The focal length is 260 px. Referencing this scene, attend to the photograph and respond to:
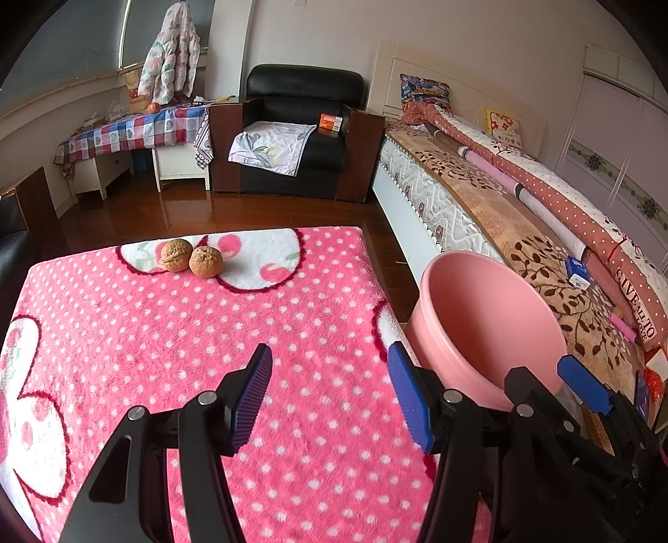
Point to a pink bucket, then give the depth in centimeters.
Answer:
(480, 326), 36.5 centimeters

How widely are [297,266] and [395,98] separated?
1822mm

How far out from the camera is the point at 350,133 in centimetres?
116.5

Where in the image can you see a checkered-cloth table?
(130,130)

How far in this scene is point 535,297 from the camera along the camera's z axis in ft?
0.943

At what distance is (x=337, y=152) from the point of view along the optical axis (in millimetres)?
1230

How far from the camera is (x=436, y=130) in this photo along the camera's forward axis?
3.926 feet

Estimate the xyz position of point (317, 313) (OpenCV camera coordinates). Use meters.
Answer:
(-0.015, 0.029, 0.250)

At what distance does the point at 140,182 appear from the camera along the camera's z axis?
141.8 centimetres

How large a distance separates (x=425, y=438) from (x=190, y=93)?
1.976 m

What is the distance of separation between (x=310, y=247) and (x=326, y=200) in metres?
1.231

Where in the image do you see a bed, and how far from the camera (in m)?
(522,209), 0.589 m

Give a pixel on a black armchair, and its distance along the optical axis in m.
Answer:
(324, 152), 1.219 m

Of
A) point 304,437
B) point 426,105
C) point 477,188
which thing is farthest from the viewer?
point 426,105

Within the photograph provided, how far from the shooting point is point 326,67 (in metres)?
1.382

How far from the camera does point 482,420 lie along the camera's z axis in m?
0.062

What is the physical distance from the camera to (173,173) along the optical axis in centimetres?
128.2

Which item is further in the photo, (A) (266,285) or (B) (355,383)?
(A) (266,285)

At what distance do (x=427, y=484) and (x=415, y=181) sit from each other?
0.977m

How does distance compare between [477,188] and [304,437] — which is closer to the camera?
[304,437]

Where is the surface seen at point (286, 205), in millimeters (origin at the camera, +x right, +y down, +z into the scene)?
(-252, -433, 1367)
